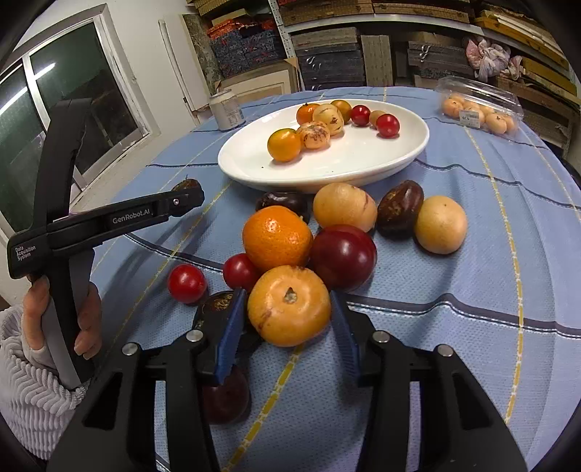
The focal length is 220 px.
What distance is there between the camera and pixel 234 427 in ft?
0.302

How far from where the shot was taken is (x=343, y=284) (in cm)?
11.7

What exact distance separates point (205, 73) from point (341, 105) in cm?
155.0

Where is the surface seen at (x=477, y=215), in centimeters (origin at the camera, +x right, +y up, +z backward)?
(16.4, 2.0, -13.9)

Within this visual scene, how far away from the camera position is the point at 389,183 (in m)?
0.193

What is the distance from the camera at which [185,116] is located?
125.3 cm

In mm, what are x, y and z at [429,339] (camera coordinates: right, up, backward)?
(79, -56, -97)

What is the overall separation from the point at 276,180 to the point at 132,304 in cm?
18.3

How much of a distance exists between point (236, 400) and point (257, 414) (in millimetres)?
23

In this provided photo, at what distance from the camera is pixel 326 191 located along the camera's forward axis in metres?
0.143

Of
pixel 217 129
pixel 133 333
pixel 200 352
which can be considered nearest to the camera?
pixel 200 352

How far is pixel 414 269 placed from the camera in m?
0.132

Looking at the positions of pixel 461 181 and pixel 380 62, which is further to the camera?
pixel 380 62

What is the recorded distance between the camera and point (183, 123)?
1.265m

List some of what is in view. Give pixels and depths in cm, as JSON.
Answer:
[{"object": "dark red plum", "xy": [343, 256], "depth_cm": 11.6}, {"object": "dark fruit", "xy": [225, 395], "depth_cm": 8.5}, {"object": "pale orange fruit", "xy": [288, 305], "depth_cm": 10.5}]

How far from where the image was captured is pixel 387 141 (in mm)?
234

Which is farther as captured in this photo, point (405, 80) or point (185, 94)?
point (185, 94)

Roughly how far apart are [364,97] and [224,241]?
0.451m
